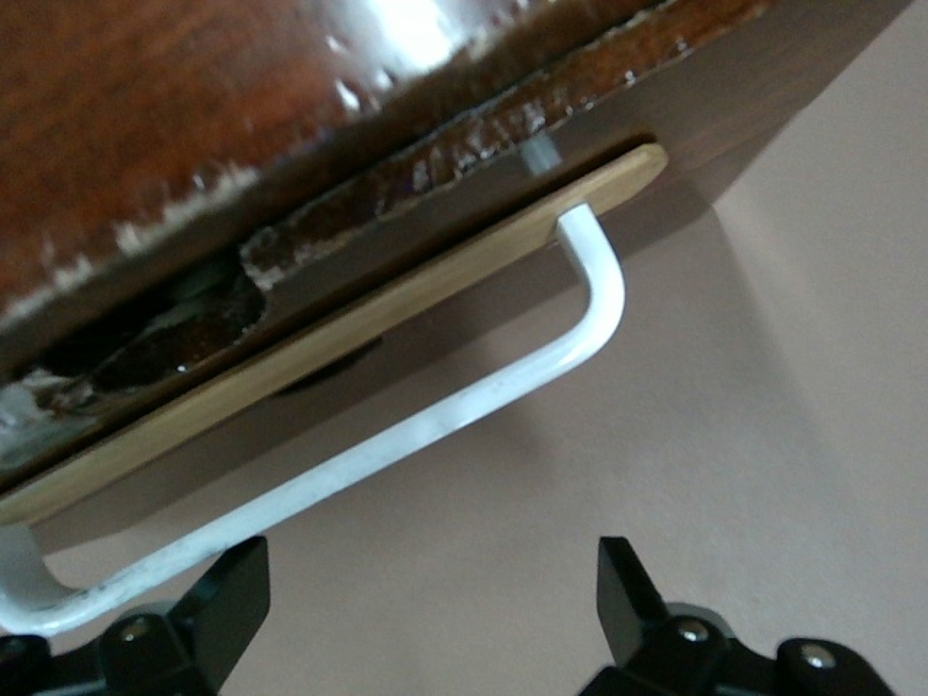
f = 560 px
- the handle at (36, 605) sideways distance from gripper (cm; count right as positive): -9
